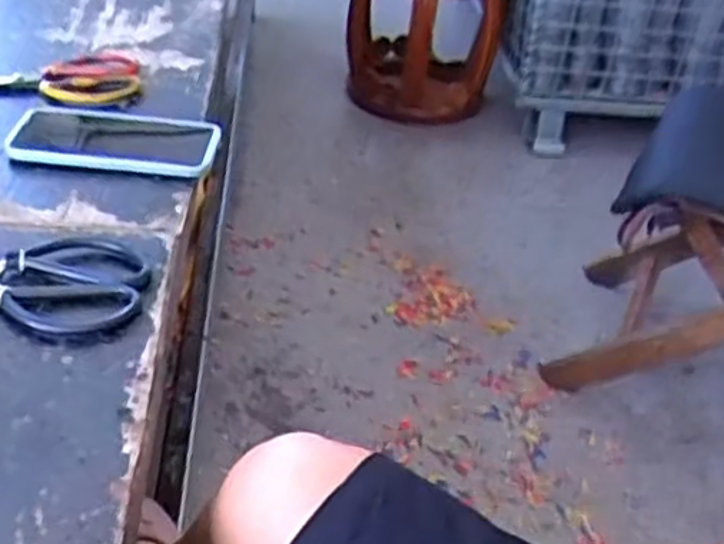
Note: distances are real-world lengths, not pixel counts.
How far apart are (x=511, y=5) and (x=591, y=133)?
1.011 feet

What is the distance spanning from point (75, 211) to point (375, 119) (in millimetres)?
1258

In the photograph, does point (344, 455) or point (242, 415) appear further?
point (242, 415)

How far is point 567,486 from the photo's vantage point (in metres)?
1.24

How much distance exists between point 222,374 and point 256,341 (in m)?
0.11

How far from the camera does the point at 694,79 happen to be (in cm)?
180.8

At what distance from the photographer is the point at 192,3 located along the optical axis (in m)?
1.01

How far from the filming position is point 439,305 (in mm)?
1451

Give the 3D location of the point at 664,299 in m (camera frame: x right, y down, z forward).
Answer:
(0.521, 0.049, 1.586)

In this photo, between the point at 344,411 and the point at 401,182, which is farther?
the point at 401,182

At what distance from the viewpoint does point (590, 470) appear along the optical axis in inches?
49.70

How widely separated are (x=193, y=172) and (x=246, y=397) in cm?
61.6

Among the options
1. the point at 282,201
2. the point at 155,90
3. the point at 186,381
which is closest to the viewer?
the point at 155,90

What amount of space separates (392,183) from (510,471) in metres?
0.69

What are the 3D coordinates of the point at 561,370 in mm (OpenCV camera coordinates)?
(288, 142, 1316)

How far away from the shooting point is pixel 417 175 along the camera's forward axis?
5.773 feet

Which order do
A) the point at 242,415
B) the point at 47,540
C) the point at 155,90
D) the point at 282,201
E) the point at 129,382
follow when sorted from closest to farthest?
the point at 47,540 < the point at 129,382 < the point at 155,90 < the point at 242,415 < the point at 282,201

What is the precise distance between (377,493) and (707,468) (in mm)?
1014

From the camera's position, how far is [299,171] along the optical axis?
67.71 inches

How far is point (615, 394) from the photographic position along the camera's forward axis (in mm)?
1347

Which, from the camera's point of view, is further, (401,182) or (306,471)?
(401,182)

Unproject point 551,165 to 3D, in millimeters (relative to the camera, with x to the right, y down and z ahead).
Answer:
(377, -213, 1821)

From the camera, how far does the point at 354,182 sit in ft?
5.68
